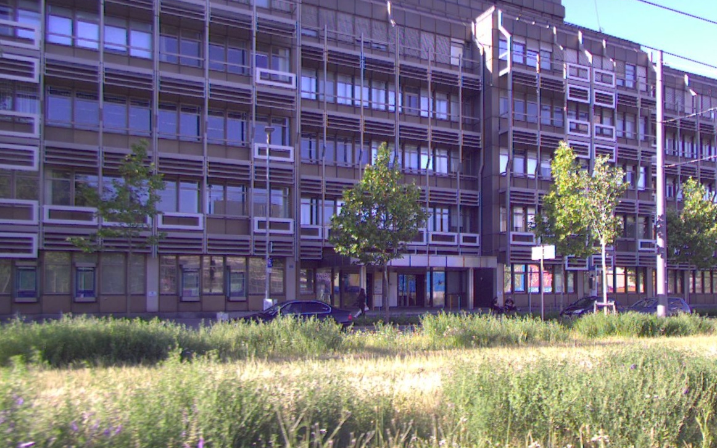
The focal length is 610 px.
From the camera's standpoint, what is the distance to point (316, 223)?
1533 inches

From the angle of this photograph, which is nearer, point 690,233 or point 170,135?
point 170,135

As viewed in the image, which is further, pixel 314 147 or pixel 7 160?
pixel 314 147

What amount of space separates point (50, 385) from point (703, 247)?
43476mm

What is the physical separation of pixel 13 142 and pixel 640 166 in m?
43.0

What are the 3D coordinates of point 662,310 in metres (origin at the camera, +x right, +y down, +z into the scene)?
(10.93, 2.93, 20.70)

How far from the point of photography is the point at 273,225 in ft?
116

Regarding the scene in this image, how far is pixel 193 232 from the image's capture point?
3369 cm

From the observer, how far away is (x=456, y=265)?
44.3m

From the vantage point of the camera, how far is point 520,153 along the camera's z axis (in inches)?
1728

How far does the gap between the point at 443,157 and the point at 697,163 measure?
84.7 feet

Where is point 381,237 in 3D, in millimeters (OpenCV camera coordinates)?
(1164, 632, 30025)

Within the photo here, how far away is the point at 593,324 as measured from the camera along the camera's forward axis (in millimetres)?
17769

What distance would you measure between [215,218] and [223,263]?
249 cm

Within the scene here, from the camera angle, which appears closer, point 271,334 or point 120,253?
point 271,334

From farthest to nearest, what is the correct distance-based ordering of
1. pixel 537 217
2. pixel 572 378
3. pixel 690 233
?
pixel 690 233
pixel 537 217
pixel 572 378

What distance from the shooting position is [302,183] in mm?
40003

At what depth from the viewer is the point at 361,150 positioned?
42026mm

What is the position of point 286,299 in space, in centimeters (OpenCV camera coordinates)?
(-416, 432, 3625)

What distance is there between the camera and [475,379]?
5.77m

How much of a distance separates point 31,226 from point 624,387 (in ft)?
103

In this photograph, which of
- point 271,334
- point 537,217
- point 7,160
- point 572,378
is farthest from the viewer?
point 537,217

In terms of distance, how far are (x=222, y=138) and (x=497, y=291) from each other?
2057 cm
